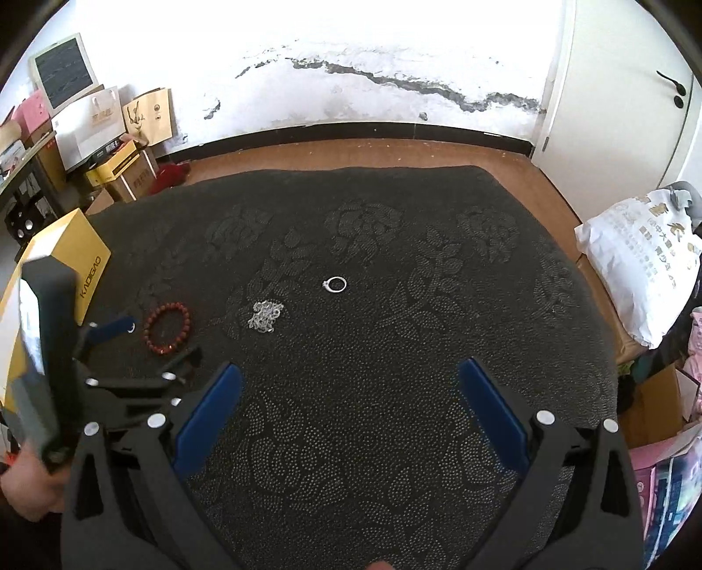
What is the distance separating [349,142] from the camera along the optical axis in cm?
136.0

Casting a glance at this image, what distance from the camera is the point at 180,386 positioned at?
0.485 feet

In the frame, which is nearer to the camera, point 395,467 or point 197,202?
point 395,467

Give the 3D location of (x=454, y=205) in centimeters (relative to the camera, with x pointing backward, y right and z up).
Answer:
(-33.0, 13.6, 10.8)

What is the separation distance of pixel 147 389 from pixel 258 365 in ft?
0.337

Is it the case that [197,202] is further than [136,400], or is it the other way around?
[197,202]

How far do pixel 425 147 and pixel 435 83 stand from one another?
38.9 cm

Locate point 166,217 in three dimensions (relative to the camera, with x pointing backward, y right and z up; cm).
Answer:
(-34.7, -30.1, 11.2)

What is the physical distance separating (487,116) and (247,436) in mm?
1757

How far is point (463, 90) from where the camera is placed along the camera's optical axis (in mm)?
1098

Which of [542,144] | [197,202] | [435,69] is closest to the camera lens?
[197,202]

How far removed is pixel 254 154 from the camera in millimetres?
1341

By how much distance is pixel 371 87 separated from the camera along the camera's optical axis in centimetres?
113.1

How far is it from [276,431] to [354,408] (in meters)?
0.065

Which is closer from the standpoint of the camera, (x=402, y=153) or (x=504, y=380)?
(x=504, y=380)

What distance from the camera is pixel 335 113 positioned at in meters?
1.262

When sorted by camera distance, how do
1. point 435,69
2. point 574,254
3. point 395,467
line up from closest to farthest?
point 395,467, point 574,254, point 435,69

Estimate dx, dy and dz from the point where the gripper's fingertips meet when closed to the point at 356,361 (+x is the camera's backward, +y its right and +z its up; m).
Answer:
(-0.087, 0.002, -0.025)

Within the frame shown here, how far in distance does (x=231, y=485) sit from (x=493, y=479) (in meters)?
0.207

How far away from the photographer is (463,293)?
0.251 m

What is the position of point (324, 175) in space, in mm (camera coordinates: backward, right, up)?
(-379, -42, 168)

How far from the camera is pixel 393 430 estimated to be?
0.182m

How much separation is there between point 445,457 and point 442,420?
0.100 feet

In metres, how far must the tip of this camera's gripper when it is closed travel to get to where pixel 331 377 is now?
0.090

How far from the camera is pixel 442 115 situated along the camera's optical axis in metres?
1.243

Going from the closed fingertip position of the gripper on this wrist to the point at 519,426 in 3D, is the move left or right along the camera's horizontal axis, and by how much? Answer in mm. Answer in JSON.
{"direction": "right", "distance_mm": 50}

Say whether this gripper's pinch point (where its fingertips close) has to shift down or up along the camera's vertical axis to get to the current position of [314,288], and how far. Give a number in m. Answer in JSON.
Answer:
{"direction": "up", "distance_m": 0.035}
